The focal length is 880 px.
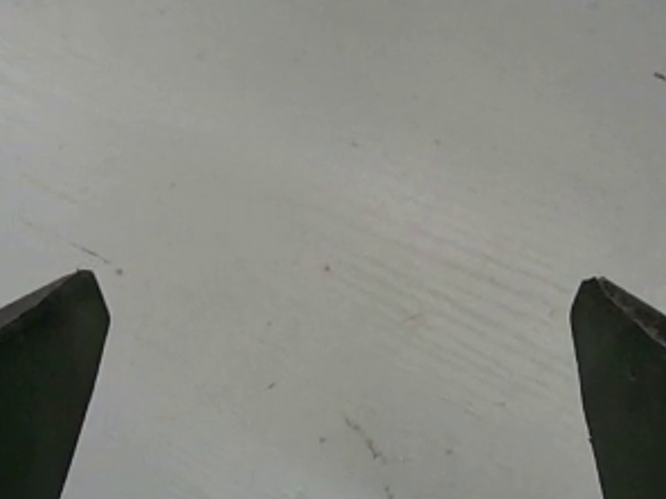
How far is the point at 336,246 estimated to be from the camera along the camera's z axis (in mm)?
302

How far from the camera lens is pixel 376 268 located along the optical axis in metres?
0.30

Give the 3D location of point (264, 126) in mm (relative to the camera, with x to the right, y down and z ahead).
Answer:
(-24, -44, 314)

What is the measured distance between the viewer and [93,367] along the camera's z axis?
0.483 feet

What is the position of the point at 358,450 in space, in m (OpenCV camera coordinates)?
(0.009, 0.065, 0.288)

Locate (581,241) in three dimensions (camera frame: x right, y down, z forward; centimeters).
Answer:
(8.4, -0.3, 29.3)

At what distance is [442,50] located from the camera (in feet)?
1.02

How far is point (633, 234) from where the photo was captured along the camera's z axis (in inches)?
11.49

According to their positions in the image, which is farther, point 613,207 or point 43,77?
point 43,77

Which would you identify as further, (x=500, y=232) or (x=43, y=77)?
(x=43, y=77)

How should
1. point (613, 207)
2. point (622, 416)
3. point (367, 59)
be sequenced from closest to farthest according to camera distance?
point (622, 416)
point (613, 207)
point (367, 59)

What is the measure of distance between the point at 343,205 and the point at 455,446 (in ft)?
0.29

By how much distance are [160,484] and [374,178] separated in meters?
0.12

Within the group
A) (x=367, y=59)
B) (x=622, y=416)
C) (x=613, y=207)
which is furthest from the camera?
(x=367, y=59)

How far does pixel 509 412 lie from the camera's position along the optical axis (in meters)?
0.28

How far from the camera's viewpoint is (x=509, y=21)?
0.31 m

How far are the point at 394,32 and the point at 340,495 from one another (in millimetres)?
161

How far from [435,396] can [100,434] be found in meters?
0.11

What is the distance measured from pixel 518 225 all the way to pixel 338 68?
86 mm

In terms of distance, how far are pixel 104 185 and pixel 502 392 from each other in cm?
15.5

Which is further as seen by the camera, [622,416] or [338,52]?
[338,52]

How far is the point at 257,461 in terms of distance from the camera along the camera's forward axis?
0.29 m

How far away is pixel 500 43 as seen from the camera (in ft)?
1.02
